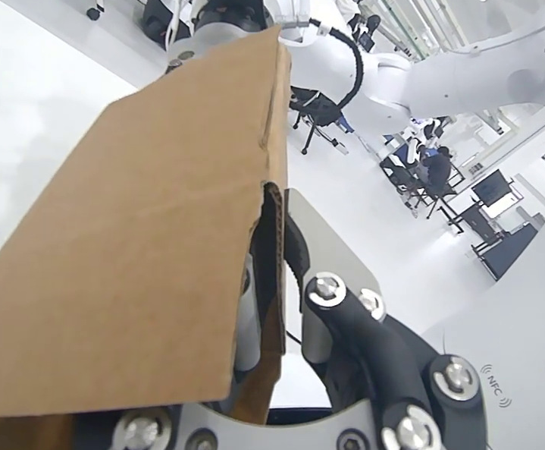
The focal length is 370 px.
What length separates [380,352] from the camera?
0.257 feet

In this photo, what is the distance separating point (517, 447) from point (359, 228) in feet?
9.997

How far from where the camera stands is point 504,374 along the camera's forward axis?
1.105ft

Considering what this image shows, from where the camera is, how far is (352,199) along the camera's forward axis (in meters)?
3.637

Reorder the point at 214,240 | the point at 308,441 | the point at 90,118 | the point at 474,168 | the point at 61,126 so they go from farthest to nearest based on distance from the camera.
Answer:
the point at 474,168 → the point at 90,118 → the point at 61,126 → the point at 214,240 → the point at 308,441

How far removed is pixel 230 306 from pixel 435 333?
0.437 m

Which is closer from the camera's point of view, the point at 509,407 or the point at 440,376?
the point at 440,376

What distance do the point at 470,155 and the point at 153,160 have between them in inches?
247.51

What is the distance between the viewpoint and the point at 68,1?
1849 millimetres

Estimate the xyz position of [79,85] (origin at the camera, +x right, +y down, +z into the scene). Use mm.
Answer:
(-259, -186, 467)

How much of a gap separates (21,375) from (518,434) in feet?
1.281

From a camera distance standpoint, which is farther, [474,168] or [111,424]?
[474,168]

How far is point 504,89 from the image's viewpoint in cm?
39.6

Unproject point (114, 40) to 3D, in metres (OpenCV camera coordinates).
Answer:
(-0.921, -1.065, 1.994)

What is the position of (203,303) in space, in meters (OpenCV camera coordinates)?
(-0.014, 0.016, 0.075)

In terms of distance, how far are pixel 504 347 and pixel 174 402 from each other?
38.0 cm

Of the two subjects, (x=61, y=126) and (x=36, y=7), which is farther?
(x=36, y=7)

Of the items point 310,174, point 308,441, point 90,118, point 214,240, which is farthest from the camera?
point 310,174

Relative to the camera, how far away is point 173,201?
97 millimetres

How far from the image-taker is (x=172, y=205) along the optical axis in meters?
0.096

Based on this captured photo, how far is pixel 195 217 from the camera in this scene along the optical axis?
3.58 inches

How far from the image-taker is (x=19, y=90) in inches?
15.09

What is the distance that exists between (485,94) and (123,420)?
48.0 cm
